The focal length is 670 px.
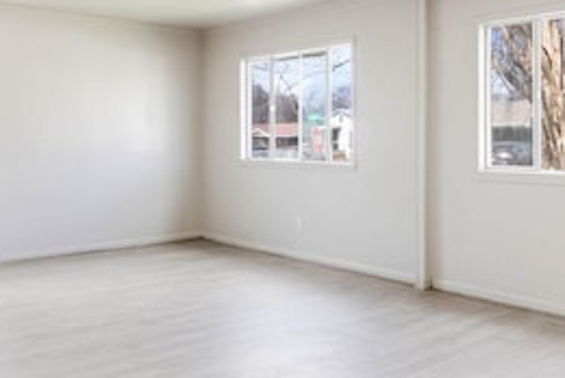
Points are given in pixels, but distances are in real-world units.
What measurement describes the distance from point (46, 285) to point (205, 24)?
3.35 meters

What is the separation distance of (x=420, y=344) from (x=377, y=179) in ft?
7.17

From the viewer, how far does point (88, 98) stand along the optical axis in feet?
24.9

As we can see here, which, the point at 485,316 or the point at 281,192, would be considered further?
the point at 281,192

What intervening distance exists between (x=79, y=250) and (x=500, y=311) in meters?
4.72

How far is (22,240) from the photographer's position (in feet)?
24.2

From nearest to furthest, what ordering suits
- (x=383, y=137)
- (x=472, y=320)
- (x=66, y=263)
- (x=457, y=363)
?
(x=457, y=363), (x=472, y=320), (x=383, y=137), (x=66, y=263)

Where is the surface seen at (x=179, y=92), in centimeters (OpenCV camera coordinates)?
(-116, -115, 822)

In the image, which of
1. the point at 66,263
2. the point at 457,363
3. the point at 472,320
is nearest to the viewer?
the point at 457,363

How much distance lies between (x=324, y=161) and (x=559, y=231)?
275 centimetres

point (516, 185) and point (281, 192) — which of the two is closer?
point (516, 185)

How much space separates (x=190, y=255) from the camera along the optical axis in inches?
290

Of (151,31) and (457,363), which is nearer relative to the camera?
(457,363)

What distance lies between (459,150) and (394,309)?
133cm

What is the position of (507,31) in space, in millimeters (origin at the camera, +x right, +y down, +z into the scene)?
(1706, -1200, 4803)

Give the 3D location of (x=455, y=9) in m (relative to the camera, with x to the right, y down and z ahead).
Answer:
(1.37, -1.43, 5.09)

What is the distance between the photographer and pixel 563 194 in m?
4.36

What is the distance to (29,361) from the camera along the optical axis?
4.13m

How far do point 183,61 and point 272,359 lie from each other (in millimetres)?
5073

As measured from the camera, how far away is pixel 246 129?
7779 millimetres

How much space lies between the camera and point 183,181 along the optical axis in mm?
8346

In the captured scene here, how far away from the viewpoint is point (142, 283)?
6.05 m

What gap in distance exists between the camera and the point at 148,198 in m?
8.10
